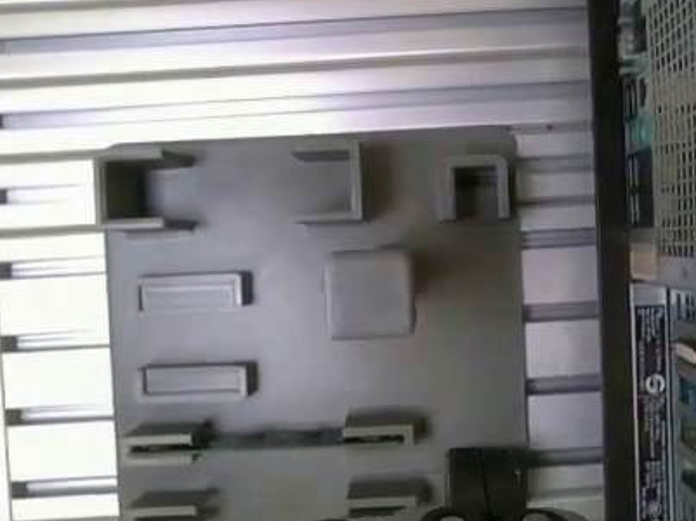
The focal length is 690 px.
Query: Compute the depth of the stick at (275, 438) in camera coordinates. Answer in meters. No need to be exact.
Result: ~0.37 m
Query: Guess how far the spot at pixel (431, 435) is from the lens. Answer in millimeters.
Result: ~359 mm
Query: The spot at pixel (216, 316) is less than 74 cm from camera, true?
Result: Yes
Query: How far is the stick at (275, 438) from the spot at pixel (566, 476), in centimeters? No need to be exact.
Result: ~16 cm
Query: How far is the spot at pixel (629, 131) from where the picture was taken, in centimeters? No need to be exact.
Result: ~33 cm
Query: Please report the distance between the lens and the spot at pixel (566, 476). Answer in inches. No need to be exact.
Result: ~14 in
